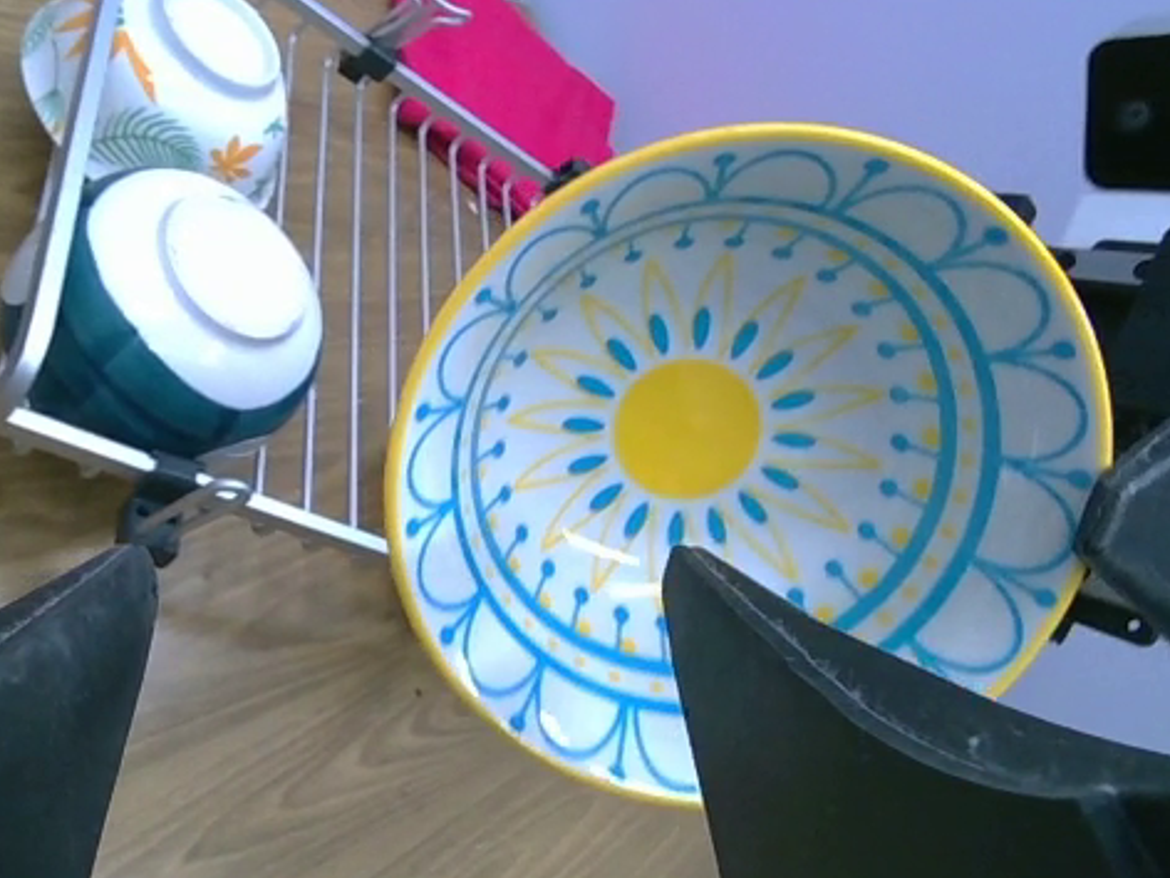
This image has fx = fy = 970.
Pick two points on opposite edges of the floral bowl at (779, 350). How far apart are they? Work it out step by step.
Physical size ≈ 12.1 cm
Opposite edges: (396, 575), (1088, 323)
Size in the image = √((1088 − 396)² + (575 − 323)²) = 736 px
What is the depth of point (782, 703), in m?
0.10
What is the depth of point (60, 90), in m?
0.37
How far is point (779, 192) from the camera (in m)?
0.16
